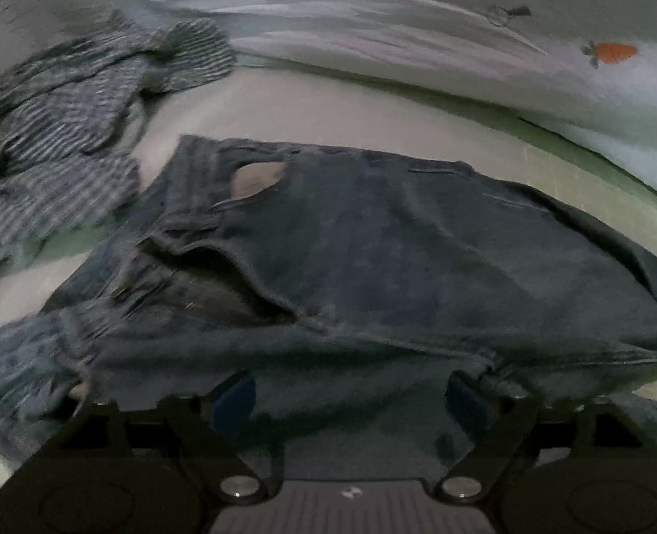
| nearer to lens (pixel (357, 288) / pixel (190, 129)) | pixel (357, 288) |
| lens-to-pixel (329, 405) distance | 19cm |
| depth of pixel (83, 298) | 23cm |
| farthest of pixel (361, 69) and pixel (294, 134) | pixel (361, 69) |
